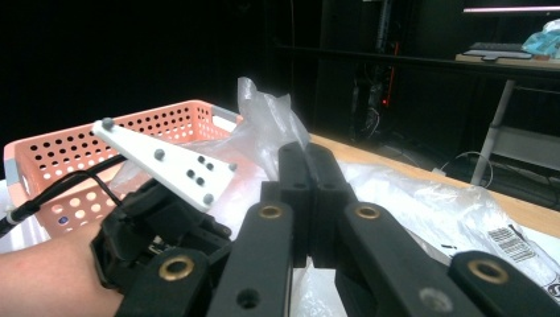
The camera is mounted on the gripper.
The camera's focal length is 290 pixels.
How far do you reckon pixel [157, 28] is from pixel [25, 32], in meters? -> roughly 0.419 m
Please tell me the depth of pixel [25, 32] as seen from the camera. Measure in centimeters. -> roughly 84.7 cm
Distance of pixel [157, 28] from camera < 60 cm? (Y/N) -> N
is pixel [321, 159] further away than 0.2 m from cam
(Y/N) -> N
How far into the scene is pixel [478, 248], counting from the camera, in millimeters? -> roughly 297 mm
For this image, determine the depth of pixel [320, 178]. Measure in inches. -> roughly 3.3 in
